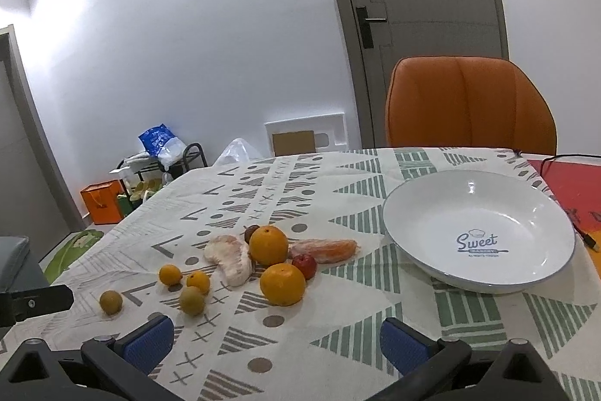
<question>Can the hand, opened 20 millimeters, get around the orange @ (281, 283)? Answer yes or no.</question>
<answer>no</answer>
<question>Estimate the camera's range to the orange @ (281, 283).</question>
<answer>approx. 27.4 centimeters</answer>
